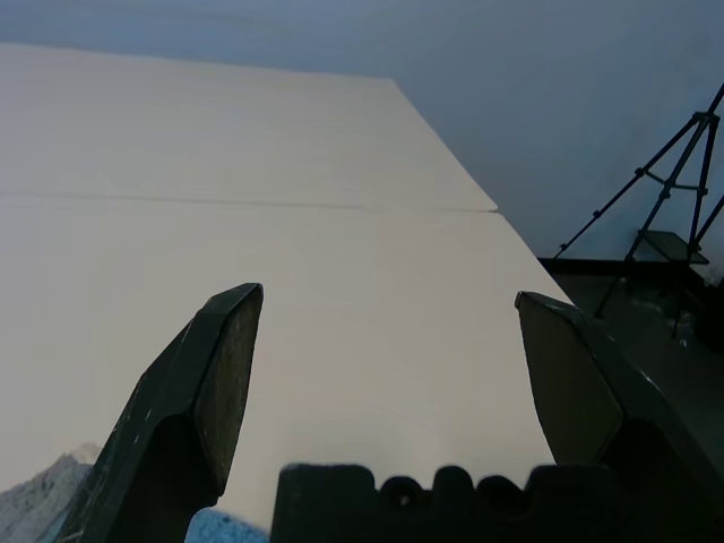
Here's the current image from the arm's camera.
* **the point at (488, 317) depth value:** 35 cm
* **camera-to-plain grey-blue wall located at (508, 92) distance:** 124 cm
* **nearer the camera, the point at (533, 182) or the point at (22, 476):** the point at (22, 476)
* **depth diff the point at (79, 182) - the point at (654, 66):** -83 cm
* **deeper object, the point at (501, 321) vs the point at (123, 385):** the point at (501, 321)
